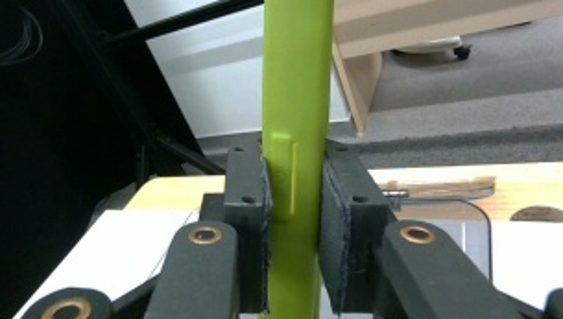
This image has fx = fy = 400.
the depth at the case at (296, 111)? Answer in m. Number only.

0.09

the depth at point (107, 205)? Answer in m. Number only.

1.56

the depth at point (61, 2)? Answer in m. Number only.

1.26

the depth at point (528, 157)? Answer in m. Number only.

1.25

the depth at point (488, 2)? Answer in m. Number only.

1.21

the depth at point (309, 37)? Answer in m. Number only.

0.08

